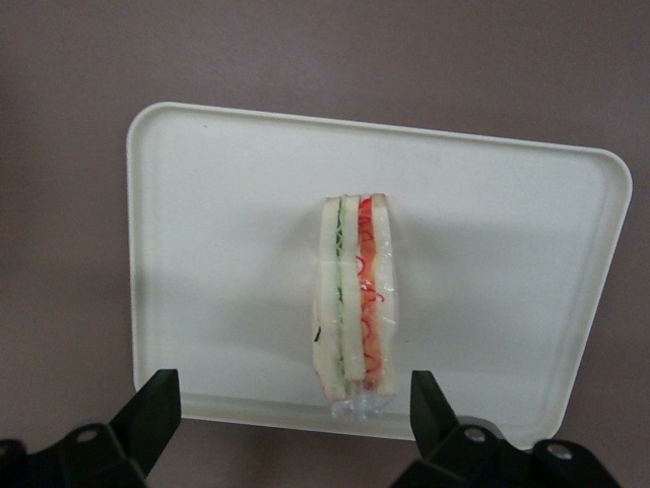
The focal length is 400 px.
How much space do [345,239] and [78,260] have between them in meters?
0.229

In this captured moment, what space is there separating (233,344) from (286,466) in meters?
0.136

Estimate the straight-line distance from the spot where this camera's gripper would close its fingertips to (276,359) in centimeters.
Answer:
19.0

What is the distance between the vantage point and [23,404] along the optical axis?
36.3 centimetres

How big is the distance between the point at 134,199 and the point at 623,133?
1.228 feet

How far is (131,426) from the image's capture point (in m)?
0.112

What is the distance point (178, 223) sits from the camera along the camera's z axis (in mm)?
315

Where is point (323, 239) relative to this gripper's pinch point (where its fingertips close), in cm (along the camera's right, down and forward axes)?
(0.9, -5.9, 10.7)

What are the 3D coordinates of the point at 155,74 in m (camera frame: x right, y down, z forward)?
(-0.127, -0.129, 0.289)

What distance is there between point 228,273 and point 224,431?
156 mm

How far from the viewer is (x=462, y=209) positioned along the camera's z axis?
1.010 ft

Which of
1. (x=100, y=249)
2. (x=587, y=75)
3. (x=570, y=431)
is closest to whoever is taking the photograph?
(x=587, y=75)

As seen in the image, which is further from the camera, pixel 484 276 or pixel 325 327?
pixel 484 276

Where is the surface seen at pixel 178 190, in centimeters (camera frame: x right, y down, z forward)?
(-11.7, -4.6, 30.9)

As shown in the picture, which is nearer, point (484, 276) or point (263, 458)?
point (484, 276)

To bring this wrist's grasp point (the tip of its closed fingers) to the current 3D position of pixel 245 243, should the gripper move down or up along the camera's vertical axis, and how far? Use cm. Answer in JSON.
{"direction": "up", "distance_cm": 5.7}

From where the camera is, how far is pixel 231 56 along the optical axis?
285 millimetres

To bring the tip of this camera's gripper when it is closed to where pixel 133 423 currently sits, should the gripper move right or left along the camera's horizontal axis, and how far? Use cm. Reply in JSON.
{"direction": "left", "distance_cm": 4.4}

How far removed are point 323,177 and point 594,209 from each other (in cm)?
21.3

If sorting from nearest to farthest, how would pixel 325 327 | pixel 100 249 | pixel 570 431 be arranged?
pixel 325 327 → pixel 100 249 → pixel 570 431

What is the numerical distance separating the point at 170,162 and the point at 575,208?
0.317m

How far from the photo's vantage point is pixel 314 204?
1.016 ft

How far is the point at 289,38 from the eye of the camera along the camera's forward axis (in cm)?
28.1

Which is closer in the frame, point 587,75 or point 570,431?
point 587,75

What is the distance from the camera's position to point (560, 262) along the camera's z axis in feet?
1.039

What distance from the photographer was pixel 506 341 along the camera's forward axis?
1.101ft

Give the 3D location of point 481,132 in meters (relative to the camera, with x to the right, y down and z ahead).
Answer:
(0.115, -0.087, 0.293)
